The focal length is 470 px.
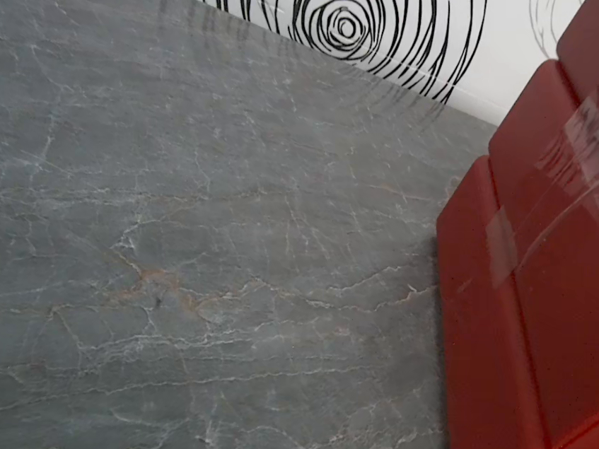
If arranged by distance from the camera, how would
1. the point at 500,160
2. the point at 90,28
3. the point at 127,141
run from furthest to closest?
1. the point at 90,28
2. the point at 127,141
3. the point at 500,160

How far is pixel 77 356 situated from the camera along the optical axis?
23.2cm

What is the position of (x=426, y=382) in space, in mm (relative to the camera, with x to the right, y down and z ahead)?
(74, 86, 268)

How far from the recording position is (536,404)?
0.18 meters

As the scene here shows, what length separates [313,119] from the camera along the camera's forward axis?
40.2 centimetres

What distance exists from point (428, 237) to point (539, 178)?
13.4cm

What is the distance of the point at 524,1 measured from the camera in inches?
19.31

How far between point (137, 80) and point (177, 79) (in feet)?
0.09

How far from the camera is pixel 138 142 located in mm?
322

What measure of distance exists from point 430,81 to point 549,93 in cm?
32.5

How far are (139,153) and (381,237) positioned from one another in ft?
0.51

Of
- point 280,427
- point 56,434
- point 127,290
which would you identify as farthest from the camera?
point 127,290

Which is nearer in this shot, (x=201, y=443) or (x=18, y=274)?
(x=201, y=443)

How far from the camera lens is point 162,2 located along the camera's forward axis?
434mm

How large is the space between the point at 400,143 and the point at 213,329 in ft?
0.80

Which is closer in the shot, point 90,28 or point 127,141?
point 127,141

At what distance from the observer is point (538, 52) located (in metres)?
0.53

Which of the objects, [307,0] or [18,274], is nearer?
[18,274]

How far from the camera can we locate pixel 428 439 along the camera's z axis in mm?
246

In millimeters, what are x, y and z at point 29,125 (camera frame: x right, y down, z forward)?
(-134, -50, 305)

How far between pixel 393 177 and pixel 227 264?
16.5cm

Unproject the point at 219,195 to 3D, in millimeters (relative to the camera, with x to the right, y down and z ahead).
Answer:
(-43, -17, 315)

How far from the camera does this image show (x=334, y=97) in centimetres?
43.7
